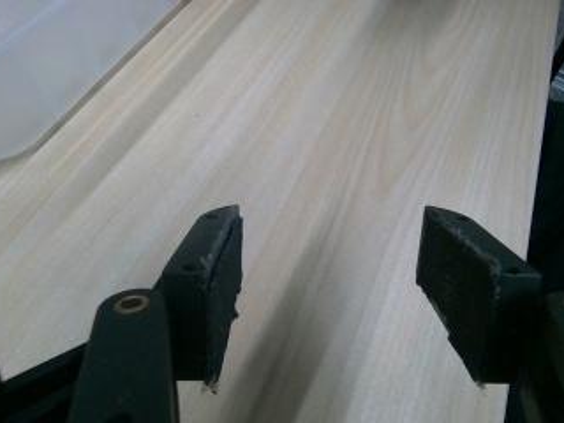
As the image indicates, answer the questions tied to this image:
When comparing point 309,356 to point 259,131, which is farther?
point 259,131

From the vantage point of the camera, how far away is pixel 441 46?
8.58 inches

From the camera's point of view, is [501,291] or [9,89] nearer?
[501,291]

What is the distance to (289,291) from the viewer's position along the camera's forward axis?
146mm

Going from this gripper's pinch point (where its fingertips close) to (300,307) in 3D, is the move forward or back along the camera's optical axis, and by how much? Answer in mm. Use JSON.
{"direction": "forward", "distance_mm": 31}

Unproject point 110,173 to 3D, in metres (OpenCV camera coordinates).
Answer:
(-0.070, -0.015, 0.159)

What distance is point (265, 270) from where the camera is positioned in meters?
0.148

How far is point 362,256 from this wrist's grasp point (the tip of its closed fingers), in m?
0.047

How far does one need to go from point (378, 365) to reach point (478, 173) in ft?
0.345

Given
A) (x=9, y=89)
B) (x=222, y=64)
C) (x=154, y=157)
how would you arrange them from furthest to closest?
(x=222, y=64), (x=154, y=157), (x=9, y=89)

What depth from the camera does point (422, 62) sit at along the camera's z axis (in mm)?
210

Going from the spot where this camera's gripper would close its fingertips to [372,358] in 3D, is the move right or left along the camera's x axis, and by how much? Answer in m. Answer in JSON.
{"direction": "right", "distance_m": 0.019}

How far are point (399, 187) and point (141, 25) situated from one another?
139 millimetres

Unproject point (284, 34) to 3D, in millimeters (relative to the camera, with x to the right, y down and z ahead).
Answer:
(2, -96, 206)

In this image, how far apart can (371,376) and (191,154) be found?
4.51 inches

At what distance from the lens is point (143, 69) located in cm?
18.5

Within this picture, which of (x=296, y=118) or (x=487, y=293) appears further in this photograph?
(x=296, y=118)

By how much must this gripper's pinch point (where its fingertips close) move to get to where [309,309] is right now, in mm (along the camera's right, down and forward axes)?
(-4, 29, 31)

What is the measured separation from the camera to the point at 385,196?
0.555ft

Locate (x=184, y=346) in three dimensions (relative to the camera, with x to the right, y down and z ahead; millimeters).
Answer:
(-19, 26, 73)

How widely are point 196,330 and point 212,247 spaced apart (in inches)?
0.66

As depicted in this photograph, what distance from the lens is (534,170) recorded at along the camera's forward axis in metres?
0.186

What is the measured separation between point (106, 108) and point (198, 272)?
0.431ft

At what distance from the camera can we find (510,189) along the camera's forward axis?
179 mm

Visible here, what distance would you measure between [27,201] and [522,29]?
0.288 metres

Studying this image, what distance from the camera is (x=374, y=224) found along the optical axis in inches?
6.40

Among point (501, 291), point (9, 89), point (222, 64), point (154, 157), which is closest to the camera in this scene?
point (501, 291)
